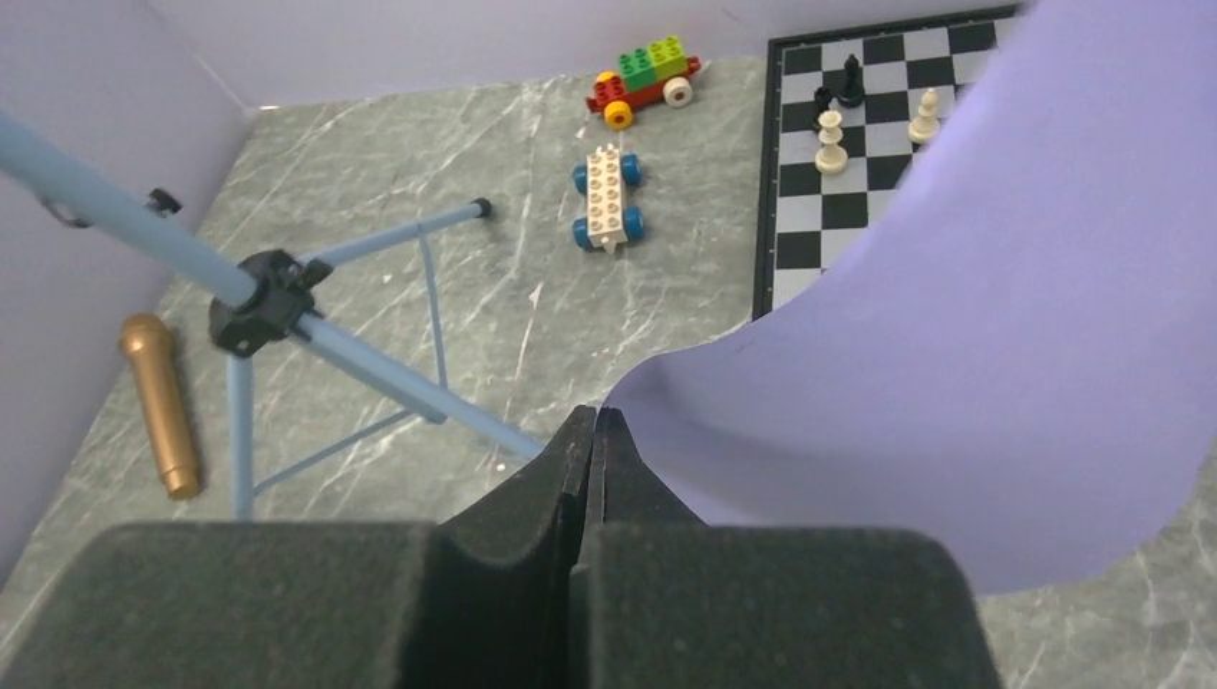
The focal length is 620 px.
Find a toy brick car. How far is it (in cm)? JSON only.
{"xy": [610, 171], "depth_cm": 58.1}
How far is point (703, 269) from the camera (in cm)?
54.0
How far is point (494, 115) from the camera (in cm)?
71.1
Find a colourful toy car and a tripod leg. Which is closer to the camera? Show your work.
Colourful toy car: pixel (652, 75), depth ≈ 60.9 cm
Tripod leg: pixel (238, 365), depth ≈ 35.1 cm
Depths: 35.1 < 60.9
Closer to the camera: tripod leg
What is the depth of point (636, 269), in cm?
56.0
